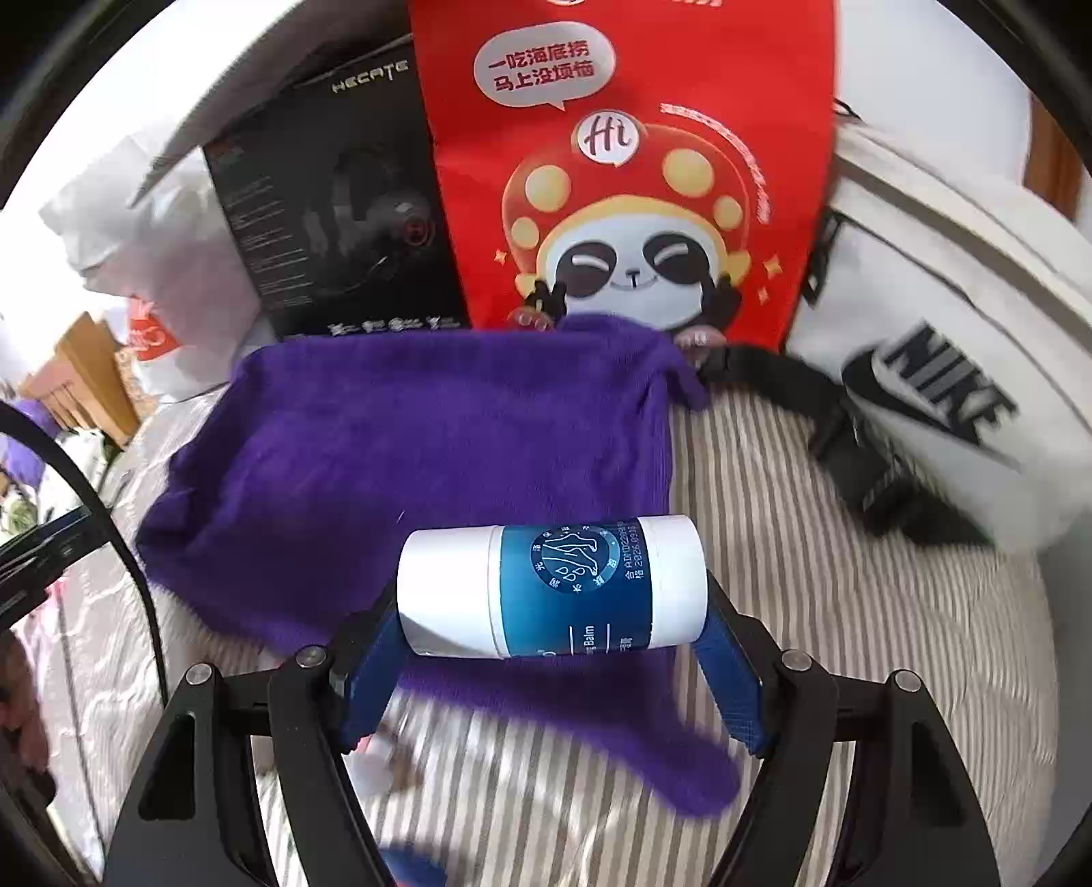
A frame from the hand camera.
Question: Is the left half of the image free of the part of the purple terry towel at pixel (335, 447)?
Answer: No.

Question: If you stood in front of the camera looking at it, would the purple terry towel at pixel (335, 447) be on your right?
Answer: Yes.

